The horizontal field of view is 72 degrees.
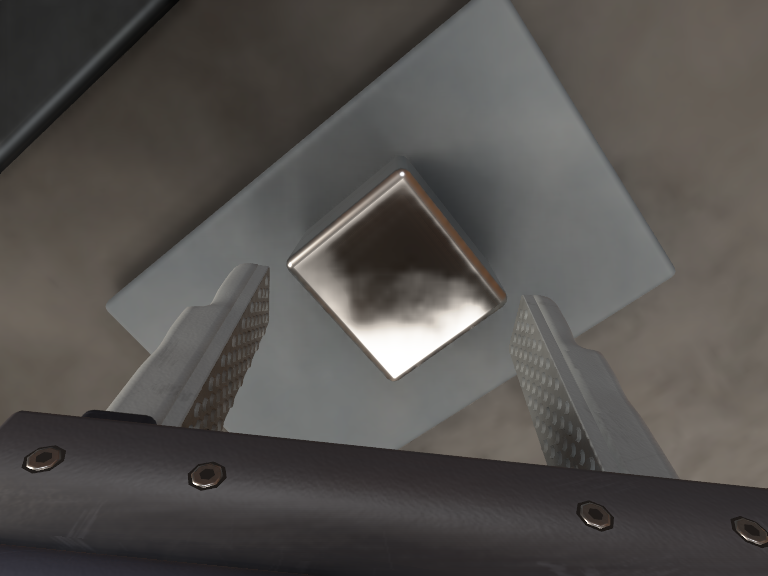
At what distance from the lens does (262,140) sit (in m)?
0.193

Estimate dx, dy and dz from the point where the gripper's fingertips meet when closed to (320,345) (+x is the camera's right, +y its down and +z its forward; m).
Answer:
(-0.027, 0.016, 0.041)

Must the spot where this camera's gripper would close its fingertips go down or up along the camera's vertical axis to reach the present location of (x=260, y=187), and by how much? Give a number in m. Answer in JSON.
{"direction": "up", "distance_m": 0.041}

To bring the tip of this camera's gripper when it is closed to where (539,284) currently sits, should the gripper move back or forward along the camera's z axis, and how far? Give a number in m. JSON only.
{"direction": "forward", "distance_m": 0.031}

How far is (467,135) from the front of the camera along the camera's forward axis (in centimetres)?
17.8

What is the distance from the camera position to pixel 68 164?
0.647 feet

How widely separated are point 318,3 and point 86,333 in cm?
15.8

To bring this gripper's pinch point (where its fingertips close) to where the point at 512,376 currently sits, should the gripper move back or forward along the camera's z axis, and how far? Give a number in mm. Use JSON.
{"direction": "forward", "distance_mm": 45}

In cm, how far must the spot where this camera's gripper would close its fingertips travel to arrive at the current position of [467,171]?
5.6

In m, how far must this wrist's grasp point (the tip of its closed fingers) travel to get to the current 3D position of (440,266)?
0.021

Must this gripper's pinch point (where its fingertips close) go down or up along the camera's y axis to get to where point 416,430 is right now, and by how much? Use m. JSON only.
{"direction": "down", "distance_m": 0.052}

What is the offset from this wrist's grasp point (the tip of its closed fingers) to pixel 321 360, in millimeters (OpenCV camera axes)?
(-27, 22, 43)

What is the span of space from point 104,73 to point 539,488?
194 millimetres

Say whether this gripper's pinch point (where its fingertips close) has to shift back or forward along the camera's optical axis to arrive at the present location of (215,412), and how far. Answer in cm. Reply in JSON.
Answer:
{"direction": "back", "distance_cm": 5.0}

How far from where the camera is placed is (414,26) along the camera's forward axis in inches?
7.08

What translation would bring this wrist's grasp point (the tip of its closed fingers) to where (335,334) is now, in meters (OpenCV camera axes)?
(-0.021, 0.012, 0.040)

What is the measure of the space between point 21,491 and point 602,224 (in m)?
0.179

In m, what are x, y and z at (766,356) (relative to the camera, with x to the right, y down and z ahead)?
(0.157, 0.028, 0.219)

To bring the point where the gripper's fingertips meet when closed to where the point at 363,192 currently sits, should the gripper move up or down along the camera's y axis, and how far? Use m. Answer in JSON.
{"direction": "up", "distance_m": 0.034}

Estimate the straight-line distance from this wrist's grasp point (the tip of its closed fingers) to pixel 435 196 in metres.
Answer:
0.040
